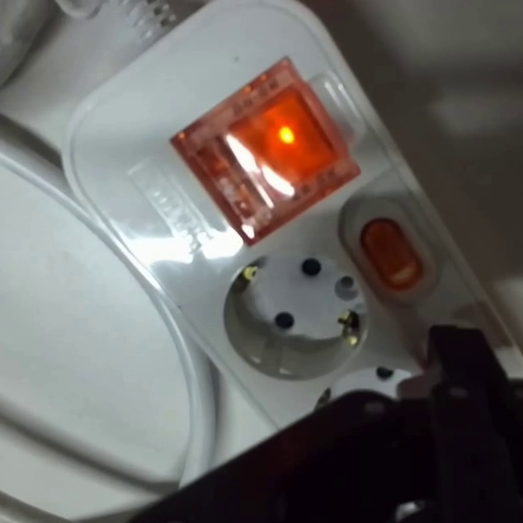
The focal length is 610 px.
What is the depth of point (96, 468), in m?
0.226
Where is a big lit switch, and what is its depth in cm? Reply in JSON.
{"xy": [294, 149], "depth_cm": 14.8}
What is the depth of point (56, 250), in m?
0.195
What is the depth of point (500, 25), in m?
0.176
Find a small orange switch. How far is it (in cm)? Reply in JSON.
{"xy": [392, 254], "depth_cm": 16.1}
